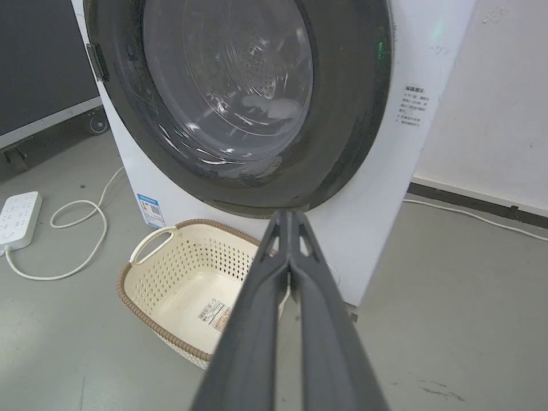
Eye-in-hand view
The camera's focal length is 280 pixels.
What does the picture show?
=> A gripper points toward a white front-loading washing machine with a cream laundry basket on the grey floor in front of it.
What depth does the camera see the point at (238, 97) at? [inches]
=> 18.4in
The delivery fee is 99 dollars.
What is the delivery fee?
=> 99 dollars
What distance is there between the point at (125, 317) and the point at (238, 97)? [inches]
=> 20.6in
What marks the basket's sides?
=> Rows of small holes
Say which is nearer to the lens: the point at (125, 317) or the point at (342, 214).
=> the point at (342, 214)
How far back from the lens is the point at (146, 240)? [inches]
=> 22.1in
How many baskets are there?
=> There is one basket.
